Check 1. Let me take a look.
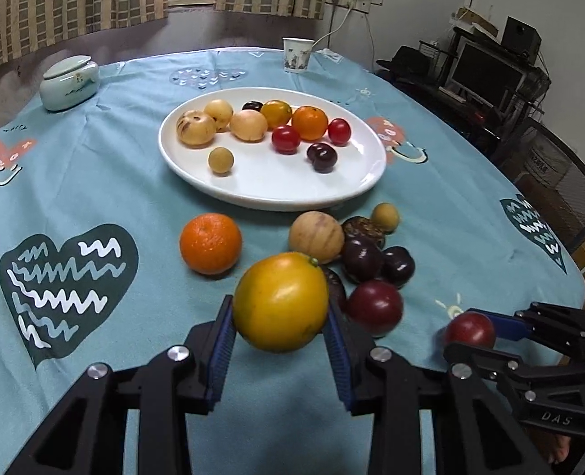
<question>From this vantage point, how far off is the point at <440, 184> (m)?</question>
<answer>0.333m</answer>
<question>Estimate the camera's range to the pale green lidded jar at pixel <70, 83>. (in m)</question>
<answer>0.319m</answer>
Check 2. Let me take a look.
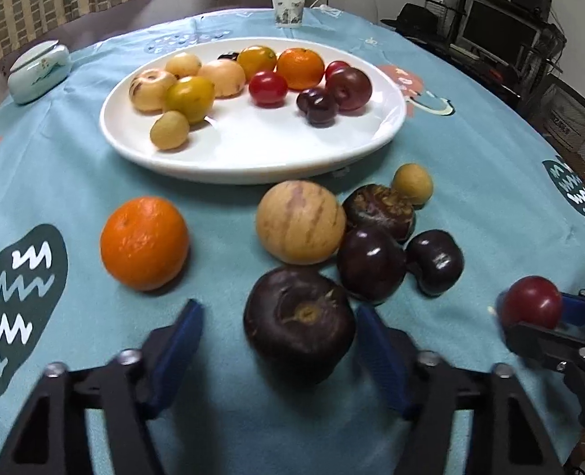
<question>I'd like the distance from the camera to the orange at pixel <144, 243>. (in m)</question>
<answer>0.104m</answer>
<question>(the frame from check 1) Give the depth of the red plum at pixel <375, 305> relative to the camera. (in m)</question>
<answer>0.166m</answer>
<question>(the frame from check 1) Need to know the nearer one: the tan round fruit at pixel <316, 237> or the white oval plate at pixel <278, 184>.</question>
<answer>the tan round fruit</answer>
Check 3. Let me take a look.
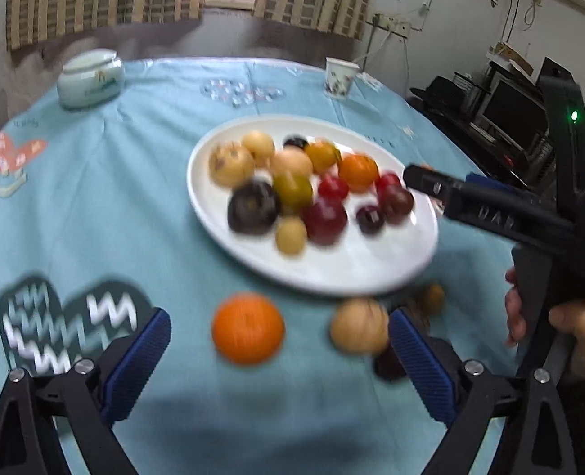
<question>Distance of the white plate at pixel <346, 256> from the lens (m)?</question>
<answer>0.240m</answer>
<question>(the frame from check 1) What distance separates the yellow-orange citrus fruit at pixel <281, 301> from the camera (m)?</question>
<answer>0.094m</answer>
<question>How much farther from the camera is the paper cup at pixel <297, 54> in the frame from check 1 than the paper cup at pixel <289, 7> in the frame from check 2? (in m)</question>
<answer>0.124m</answer>
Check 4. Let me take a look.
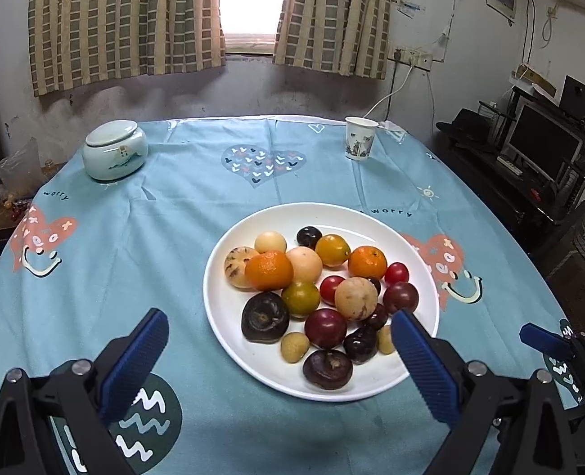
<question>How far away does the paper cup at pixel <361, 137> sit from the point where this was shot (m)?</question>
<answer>0.538m</answer>
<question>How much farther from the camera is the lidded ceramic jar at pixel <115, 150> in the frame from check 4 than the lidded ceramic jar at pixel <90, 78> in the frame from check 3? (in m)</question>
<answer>0.090m</answer>
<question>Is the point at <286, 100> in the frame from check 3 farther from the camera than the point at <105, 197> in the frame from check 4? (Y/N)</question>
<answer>Y</answer>
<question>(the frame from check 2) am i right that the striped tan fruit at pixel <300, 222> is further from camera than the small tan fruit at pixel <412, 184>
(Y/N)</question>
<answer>N</answer>
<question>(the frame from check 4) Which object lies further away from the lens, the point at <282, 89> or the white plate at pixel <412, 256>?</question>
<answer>the point at <282, 89></answer>
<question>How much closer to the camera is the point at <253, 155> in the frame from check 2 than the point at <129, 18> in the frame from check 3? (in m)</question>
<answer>0.413m</answer>
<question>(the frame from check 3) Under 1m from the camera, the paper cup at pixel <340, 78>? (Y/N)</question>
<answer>Y</answer>
